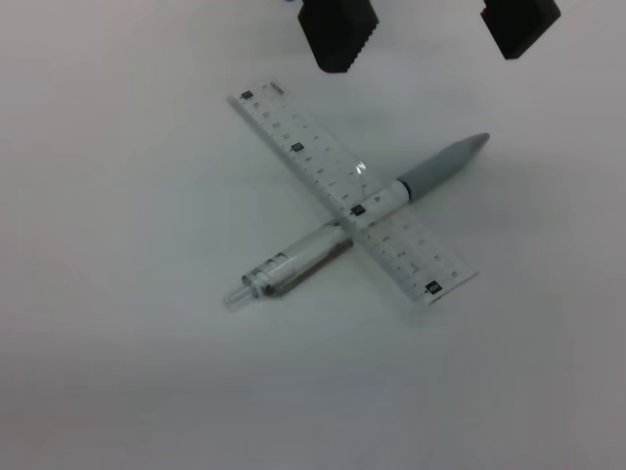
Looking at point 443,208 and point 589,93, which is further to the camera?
point 589,93

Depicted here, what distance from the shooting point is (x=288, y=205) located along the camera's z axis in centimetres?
27.4

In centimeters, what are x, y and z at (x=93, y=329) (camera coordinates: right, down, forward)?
(-9.1, 3.7, 24.0)

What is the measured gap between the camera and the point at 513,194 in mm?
277

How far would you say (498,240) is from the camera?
263 mm

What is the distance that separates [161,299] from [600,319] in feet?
0.587

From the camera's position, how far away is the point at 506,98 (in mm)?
311

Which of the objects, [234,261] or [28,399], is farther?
[234,261]

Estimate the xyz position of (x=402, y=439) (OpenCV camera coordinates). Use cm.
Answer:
(3.0, 7.3, 21.5)

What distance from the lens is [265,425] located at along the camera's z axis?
0.218 m

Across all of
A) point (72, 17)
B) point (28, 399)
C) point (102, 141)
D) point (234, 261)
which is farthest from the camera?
point (72, 17)

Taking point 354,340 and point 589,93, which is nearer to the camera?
point 354,340

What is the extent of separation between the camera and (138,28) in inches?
13.57

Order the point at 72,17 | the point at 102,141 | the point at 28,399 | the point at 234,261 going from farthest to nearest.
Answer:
the point at 72,17 → the point at 102,141 → the point at 234,261 → the point at 28,399

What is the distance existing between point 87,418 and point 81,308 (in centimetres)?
4.7

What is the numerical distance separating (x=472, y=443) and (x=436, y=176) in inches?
4.64

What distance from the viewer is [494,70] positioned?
323mm

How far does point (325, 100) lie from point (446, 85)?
65mm

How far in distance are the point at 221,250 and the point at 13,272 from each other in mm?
88

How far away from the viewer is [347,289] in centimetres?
25.0

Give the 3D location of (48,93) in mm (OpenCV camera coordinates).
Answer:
(-143, -75, 316)

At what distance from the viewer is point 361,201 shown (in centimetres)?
26.7

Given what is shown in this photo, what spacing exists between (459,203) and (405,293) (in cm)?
5.9
